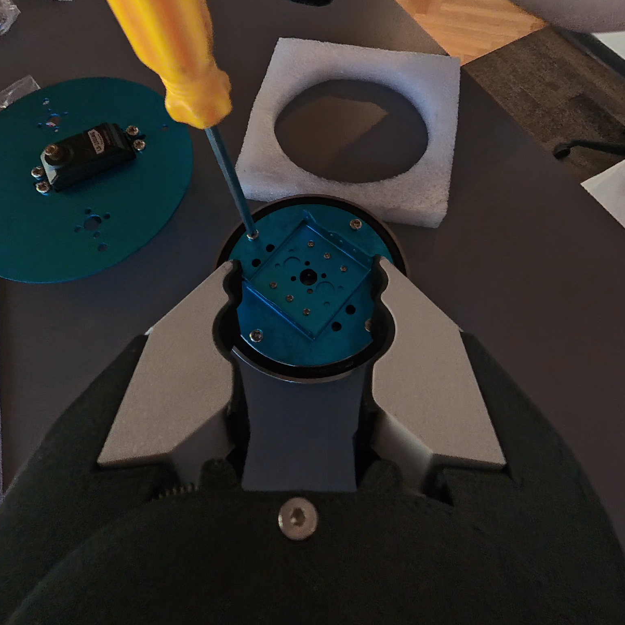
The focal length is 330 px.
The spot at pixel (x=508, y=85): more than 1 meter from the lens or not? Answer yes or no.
yes
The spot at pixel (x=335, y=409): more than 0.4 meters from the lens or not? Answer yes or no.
no
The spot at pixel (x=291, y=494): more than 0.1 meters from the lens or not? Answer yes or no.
no
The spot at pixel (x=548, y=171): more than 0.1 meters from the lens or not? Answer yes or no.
yes
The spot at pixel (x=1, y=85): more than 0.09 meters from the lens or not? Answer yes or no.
yes
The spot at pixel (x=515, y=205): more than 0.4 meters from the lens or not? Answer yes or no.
no
